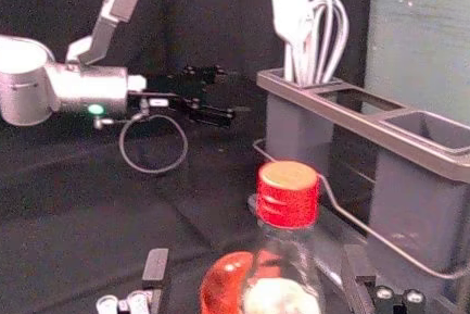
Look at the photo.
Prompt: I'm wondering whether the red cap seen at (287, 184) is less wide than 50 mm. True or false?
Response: true

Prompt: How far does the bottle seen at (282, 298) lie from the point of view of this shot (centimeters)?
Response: 21.7 cm

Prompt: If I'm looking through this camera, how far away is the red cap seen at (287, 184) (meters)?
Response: 0.206 m

